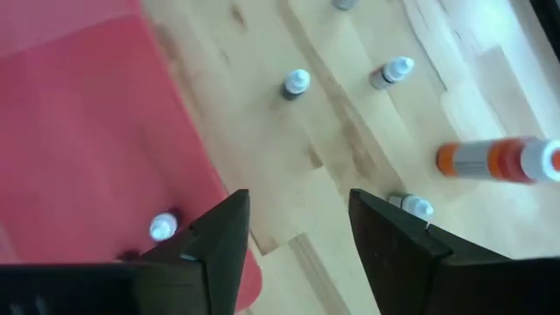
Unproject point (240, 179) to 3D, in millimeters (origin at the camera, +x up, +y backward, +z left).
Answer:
(-19, -254, 35)

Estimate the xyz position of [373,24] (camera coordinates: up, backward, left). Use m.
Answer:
(0.128, -0.272, -0.090)

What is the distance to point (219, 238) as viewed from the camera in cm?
6.8

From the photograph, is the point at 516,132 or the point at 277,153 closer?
the point at 277,153

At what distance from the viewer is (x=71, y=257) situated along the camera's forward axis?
9.09 inches

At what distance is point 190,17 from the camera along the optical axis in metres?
0.249

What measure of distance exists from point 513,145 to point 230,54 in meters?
0.235

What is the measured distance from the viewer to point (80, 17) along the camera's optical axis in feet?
0.769

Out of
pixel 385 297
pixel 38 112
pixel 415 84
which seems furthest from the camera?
pixel 415 84

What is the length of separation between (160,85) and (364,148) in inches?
7.55

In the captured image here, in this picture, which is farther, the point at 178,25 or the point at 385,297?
the point at 178,25

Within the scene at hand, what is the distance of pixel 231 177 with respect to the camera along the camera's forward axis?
25.2cm

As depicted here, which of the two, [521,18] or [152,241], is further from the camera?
[521,18]

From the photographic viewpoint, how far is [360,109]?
0.885 ft

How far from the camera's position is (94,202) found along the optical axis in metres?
0.234

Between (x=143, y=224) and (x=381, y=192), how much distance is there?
0.216 metres

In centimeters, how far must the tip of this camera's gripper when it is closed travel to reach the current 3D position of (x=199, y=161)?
16.0

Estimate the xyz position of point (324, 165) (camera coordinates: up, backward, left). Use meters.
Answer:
(-0.007, -0.264, -0.042)

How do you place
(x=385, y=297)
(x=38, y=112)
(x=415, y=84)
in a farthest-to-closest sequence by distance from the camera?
(x=415, y=84)
(x=38, y=112)
(x=385, y=297)

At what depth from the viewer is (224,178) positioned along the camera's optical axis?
251mm

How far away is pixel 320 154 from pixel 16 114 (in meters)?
0.255

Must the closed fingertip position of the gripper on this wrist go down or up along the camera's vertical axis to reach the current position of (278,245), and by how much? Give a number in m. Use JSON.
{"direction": "down", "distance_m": 0.060}

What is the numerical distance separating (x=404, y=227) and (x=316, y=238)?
19.8 centimetres

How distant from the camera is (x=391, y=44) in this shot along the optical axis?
0.901 ft

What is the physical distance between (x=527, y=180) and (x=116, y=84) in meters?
0.325

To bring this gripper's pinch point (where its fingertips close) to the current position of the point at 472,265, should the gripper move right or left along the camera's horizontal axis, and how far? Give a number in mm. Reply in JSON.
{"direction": "right", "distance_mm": 23}

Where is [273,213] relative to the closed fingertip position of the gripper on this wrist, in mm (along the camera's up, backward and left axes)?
(-31, -148, 16)
